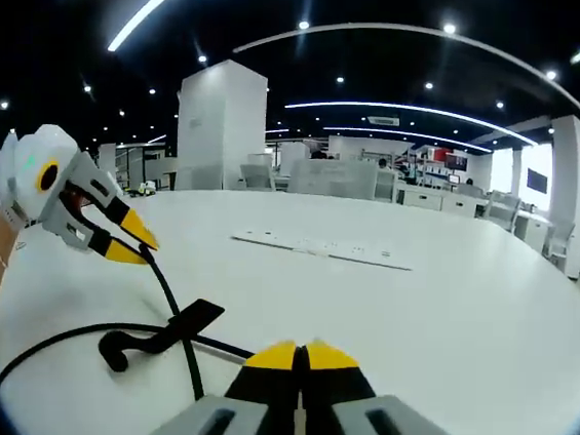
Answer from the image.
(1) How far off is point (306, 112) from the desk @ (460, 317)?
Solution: 5783 millimeters
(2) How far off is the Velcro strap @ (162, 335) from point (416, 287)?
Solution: 252 millimeters
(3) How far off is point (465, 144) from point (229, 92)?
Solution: 6031 millimeters
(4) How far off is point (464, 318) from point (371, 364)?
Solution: 116 millimeters
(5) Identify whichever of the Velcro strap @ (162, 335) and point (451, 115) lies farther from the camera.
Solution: Point (451, 115)
